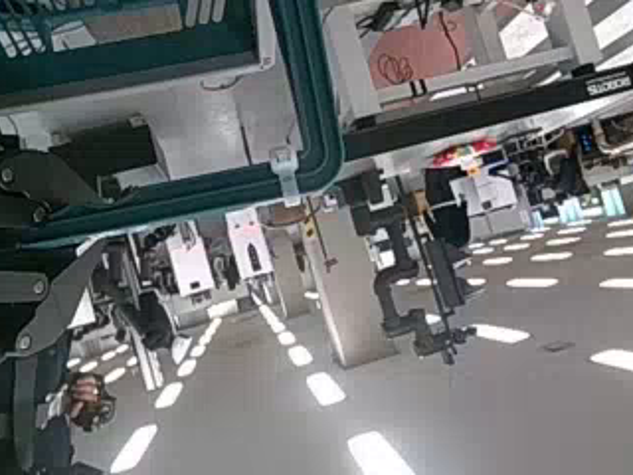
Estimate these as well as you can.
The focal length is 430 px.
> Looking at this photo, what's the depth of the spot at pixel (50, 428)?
823 millimetres
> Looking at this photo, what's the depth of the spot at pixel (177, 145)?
3060 millimetres
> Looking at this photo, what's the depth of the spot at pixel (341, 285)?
5390 millimetres
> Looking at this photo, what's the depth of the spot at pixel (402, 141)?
1473 millimetres
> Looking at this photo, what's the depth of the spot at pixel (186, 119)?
2693 millimetres
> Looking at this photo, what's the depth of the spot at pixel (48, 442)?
809 millimetres
